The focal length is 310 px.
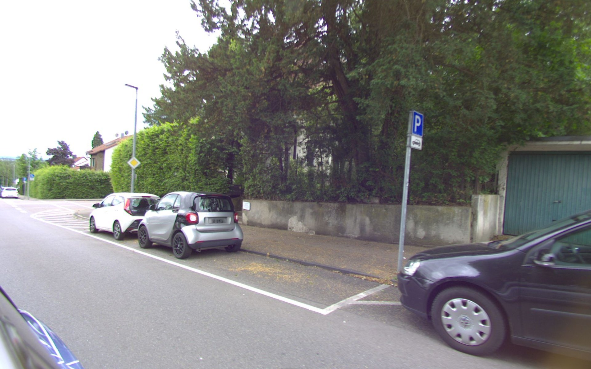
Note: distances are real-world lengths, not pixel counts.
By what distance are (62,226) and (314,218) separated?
36.4ft

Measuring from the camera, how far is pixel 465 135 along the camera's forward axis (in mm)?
7108

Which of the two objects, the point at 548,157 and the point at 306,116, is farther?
the point at 548,157

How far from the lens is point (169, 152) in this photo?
15706 mm

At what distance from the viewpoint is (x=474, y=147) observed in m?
7.16

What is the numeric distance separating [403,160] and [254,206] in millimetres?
6215

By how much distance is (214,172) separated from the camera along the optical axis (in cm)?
1377

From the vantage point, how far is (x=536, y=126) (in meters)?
7.80

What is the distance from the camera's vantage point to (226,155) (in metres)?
13.4

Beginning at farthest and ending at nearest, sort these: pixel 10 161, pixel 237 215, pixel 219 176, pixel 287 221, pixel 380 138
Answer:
pixel 10 161
pixel 219 176
pixel 287 221
pixel 380 138
pixel 237 215

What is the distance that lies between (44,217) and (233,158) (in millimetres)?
12385

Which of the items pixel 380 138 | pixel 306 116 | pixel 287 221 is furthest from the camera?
pixel 287 221

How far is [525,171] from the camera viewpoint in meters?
8.61

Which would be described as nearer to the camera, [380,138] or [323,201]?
[380,138]

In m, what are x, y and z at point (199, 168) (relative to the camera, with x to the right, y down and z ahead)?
(-4.08, -0.63, 13.65)

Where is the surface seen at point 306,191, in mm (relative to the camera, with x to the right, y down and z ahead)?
(575, 267, 11127)

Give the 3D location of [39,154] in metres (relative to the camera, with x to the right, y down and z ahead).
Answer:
(-58.60, -6.59, 71.49)

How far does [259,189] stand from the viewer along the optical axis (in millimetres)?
12067

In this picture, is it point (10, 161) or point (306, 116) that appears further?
point (10, 161)

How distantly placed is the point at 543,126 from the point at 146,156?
17277mm

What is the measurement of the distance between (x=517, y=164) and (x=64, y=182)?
44.1 meters

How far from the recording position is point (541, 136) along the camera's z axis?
7.95 meters

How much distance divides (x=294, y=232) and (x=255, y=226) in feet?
6.68
